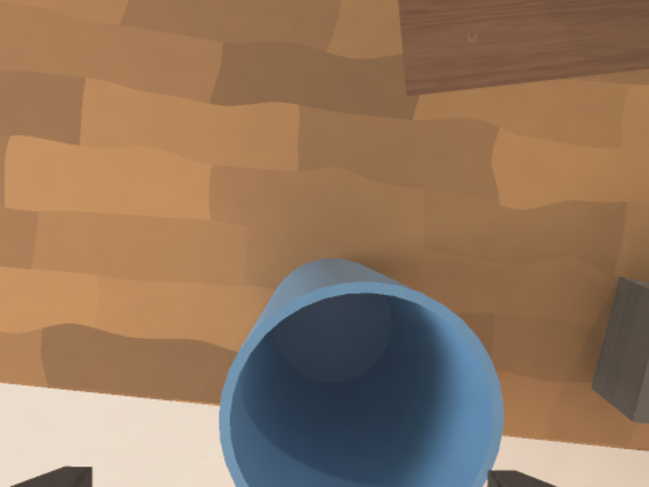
Input: distance from camera to the cup at <358, 388>, in millimeters? No need to be exact. Leave out the unit.
Output: 306
Input: what's the gap in depth from the surface at <402, 388> to the surface at <26, 478>
In millimeters, please. No need to be exact. Leave out the unit.
Output: 891
Input: how far away is the surface at <541, 219> from the camera in this shot
In millimeters, please. No need to be exact. Leave out the unit.
Output: 316
Input: What is the distance between the camera and the surface at <166, 232>, in millimeters? No need to be exact. Leave out the unit.
Output: 307
Input: What is the distance between the camera and the surface at <34, 407>, in millimeters? No need to be exact. Leave out the unit.
Output: 1159
Input: Give me the range from the camera to the surface at <130, 141>. In millimeters, please. No need to be exact. Leave out the unit.
Output: 301
Input: I need the actual distance from the surface at <402, 388> to the cup at <358, 388>, not the on-screen one. In millimeters, please. No need to be exact. Leave out the unit.
Output: 28
Input: Say the depth of the surface at <622, 246>. In millimeters, please. No need to be exact. Leave out the unit.
Output: 320
